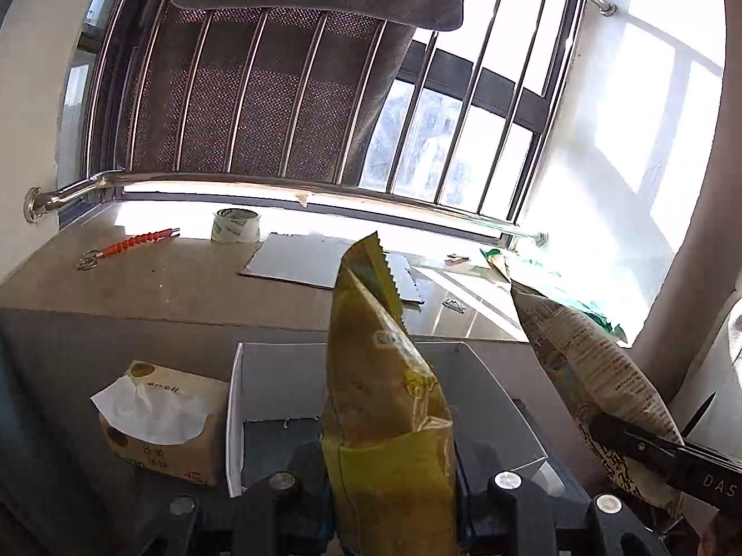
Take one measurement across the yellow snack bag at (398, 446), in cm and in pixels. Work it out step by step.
Physical span ≈ 3.4 cm
Edge pixels: (323, 459), (453, 438)
Apparent span = √((453 - 323)² + (459 - 438)²) = 132 px
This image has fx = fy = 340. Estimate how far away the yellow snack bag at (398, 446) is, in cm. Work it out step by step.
Depth = focal length · physical span / apparent span = 340 · 3.4 / 132 = 8.8 cm
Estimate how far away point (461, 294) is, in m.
0.611
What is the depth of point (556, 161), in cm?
86.2
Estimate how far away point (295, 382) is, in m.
0.379
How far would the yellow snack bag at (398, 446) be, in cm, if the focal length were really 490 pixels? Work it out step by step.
Depth = focal length · physical span / apparent span = 490 · 3.4 / 132 = 12.6 cm
